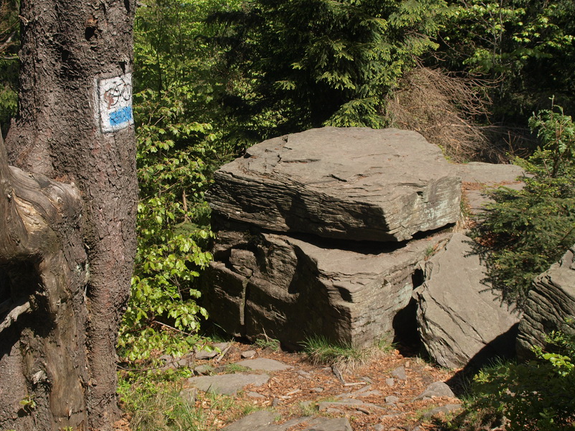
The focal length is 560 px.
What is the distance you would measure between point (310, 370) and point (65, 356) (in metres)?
2.59

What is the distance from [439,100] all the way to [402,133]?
11.3 ft

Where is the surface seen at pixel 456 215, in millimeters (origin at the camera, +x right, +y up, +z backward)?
(1906, -4, -6450)

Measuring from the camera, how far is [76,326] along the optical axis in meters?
3.66

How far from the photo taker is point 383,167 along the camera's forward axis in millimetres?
6222

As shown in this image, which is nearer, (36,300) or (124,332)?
(36,300)

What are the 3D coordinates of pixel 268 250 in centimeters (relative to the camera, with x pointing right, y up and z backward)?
(-21, -39, -617)

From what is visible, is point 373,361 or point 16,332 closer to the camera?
point 16,332

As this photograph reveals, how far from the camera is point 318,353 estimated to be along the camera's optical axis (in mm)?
5589

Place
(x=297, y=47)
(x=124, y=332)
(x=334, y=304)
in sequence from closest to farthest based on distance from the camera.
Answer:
(x=124, y=332), (x=334, y=304), (x=297, y=47)

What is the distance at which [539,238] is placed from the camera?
5741mm

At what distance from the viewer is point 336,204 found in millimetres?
5693

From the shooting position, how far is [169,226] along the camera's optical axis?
18.5 feet

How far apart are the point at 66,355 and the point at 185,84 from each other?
20.1 feet

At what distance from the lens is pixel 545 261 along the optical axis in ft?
18.4

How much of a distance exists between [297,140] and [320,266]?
6.70 ft

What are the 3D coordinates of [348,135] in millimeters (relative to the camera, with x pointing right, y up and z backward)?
(782, 1038, -7282)

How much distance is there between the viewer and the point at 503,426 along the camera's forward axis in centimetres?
396

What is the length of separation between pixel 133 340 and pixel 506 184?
208 inches

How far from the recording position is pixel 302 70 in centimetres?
865

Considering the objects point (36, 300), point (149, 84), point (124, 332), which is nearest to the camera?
point (36, 300)

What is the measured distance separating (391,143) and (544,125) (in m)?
1.74

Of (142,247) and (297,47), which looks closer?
(142,247)
